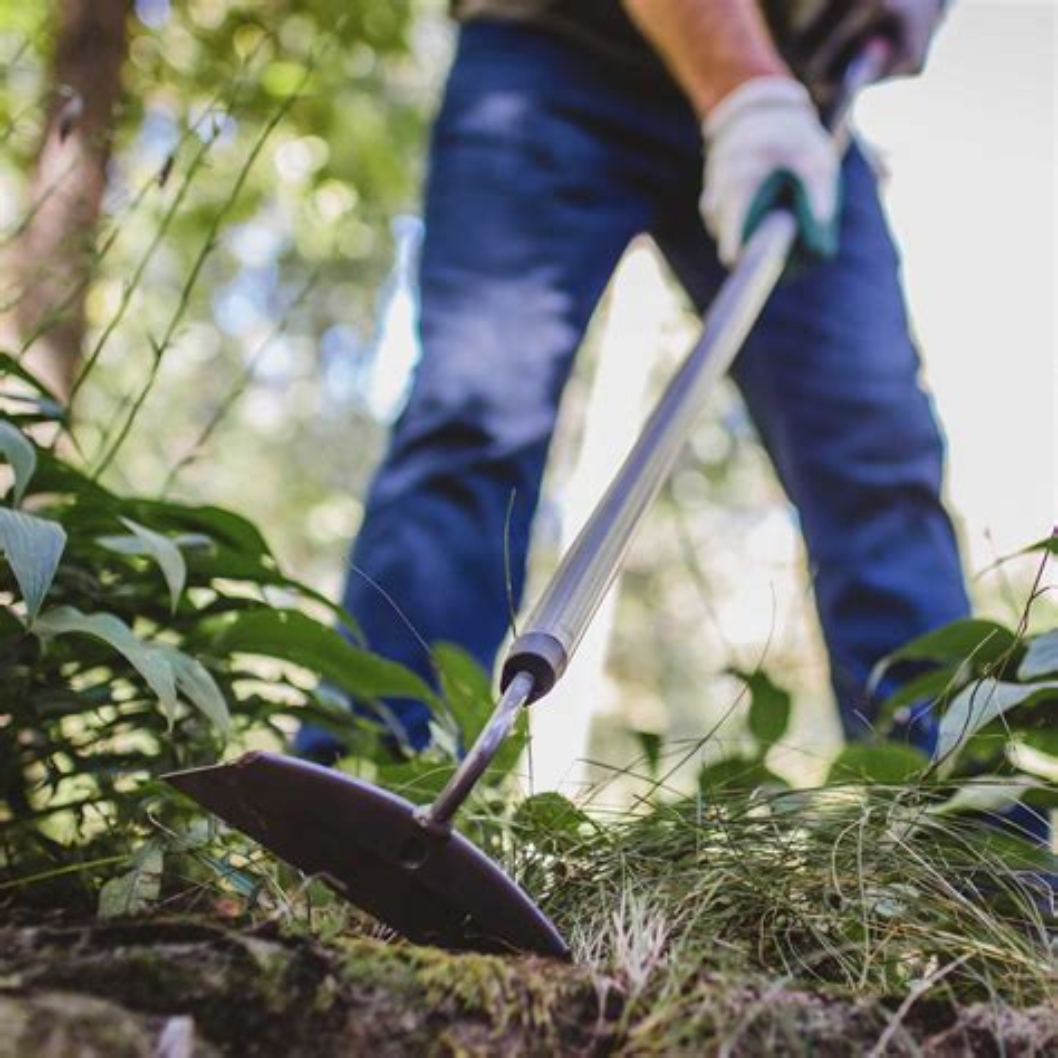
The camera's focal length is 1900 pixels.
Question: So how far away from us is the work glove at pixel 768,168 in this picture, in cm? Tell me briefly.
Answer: The work glove at pixel 768,168 appears at a camera distance of 198.8 centimeters.

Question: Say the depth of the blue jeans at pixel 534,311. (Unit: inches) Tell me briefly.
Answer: Measured from the camera, the blue jeans at pixel 534,311 is 81.2 inches away.

